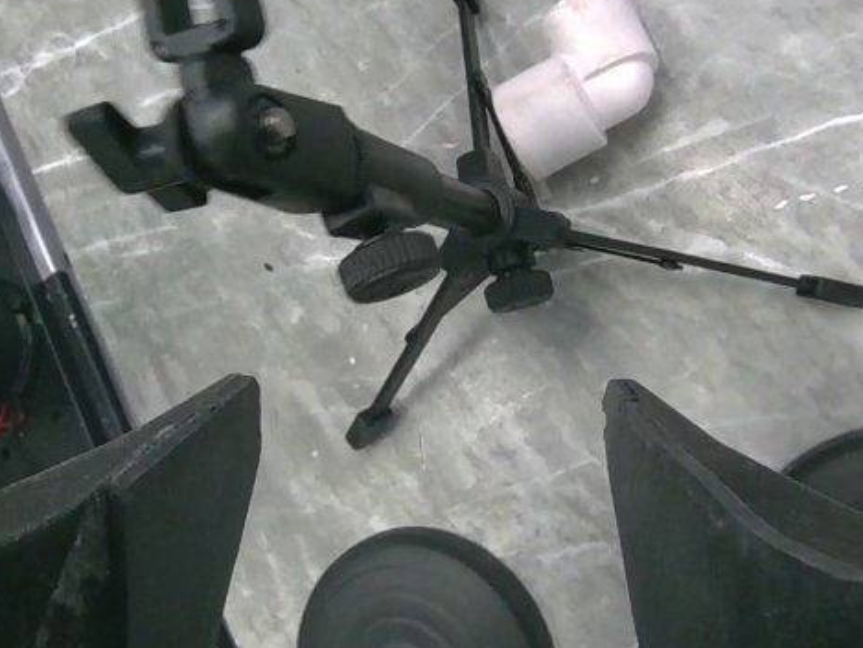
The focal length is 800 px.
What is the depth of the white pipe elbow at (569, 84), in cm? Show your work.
Real size ≈ 6.1 cm
Endpoints: (510, 141), (639, 18)
Apparent size = sqrt((639 - 510)^2 + (141 - 18)^2) = 178 px
Depth = focal length * real size / apparent size = 800 * 6.1 / 178 = 27.4 cm
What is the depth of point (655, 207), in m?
0.295
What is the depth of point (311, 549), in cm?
34.5
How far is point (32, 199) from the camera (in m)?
0.415
